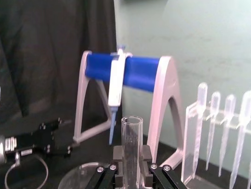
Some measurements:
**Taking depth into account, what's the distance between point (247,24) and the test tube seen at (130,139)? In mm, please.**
636

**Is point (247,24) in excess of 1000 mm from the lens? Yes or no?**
No.

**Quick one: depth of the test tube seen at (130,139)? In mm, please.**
139

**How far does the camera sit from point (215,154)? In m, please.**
0.815

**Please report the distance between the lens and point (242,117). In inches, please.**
11.8

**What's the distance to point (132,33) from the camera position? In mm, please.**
891

